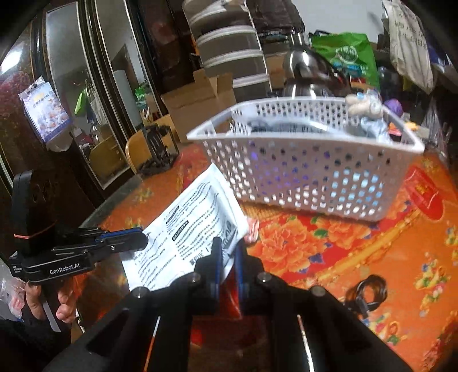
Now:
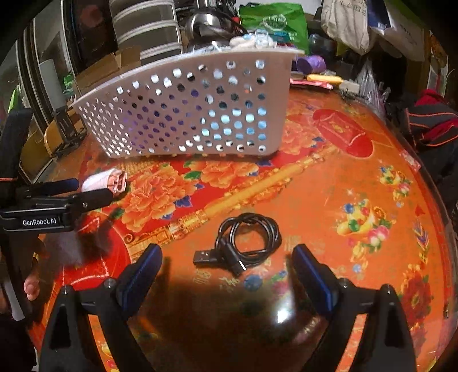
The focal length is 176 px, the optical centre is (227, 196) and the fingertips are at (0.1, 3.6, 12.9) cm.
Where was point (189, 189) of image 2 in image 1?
[320, 247]
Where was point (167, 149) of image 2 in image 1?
[297, 204]
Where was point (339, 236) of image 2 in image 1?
[416, 290]
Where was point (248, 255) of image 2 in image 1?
[368, 305]
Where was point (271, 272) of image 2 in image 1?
[376, 316]
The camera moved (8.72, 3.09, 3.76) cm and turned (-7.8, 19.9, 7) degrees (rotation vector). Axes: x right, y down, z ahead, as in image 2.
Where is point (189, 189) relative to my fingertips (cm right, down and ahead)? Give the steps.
Match in image 1: (320, 247)
Lens distortion: too large to triangulate
Depth by eye ≈ 18.3 cm
Right of the camera = (x − centre x) × depth ÷ focal length = (189 − 227) × 18.3 ÷ 176 = -4.0 cm
Down from the camera = (y − centre y) × depth ÷ focal length = (189 − 196) × 18.3 ÷ 176 = -0.7 cm
From the fingertips = (right, down, depth) − fingertips = (-4.0, -0.7, 18.3) − (0.1, 3.6, 12.9) = (-4.1, -4.3, 5.4) cm
Between the fingers? no
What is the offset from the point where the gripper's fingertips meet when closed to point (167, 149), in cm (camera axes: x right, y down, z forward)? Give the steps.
Match in image 1: (297, 204)
Lens distortion: too large to triangulate
Depth by eye ≈ 20.4 cm
Right of the camera ≈ -7.4 cm
Down from the camera ≈ -5.9 cm
From the fingertips = (right, down, depth) − fingertips = (-7.4, -5.9, 20.4) − (0.1, 3.6, 12.9) = (-7.5, -9.5, 7.5) cm
Between the fingers? no
